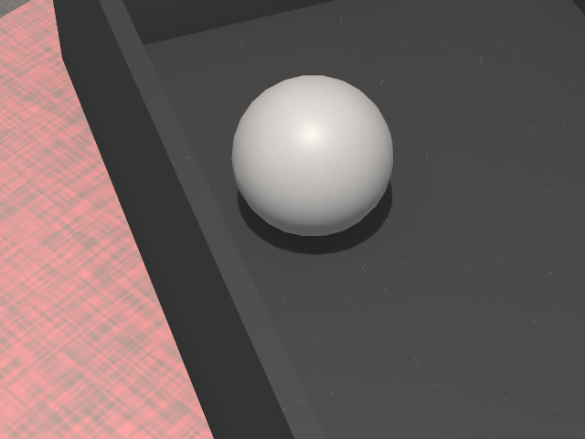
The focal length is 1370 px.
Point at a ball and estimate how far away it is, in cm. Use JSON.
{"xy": [313, 155], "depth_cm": 53.6}
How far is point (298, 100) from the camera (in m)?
0.544
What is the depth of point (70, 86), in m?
0.654
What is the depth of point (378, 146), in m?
0.549
